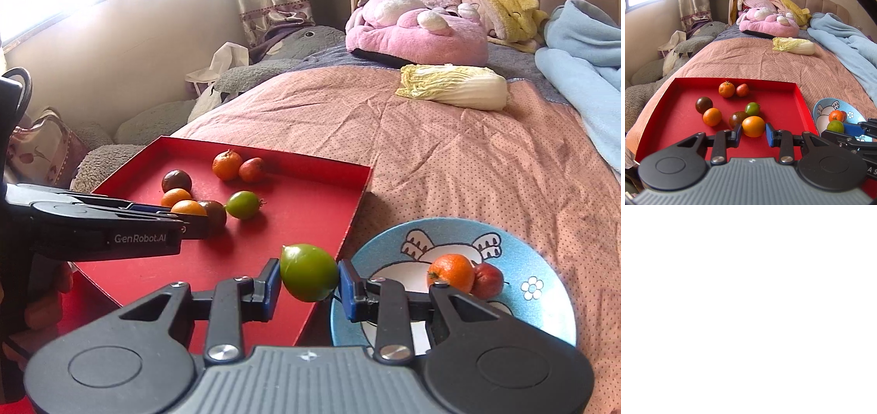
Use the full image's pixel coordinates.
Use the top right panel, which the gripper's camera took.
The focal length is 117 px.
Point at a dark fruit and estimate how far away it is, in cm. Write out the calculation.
Location: (737, 119)
Opposite edges: (729, 124), (746, 112)
Size in the image = √((746 - 729)² + (124 - 112)²) = 21 px
Physical size ≈ 3.7 cm
Distance from the camera = focal length × physical size / size in the image = 117 × 3.7 / 21 = 20.6 cm
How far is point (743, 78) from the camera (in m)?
0.343
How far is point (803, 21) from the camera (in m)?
0.985
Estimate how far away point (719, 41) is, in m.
0.558
